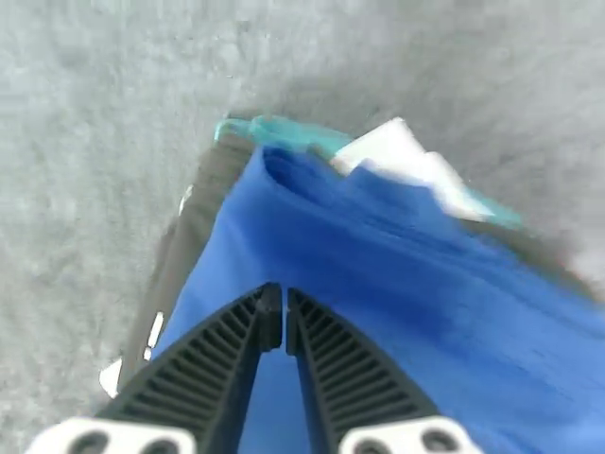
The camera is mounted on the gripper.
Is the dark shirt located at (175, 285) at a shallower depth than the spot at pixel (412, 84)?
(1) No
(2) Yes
2
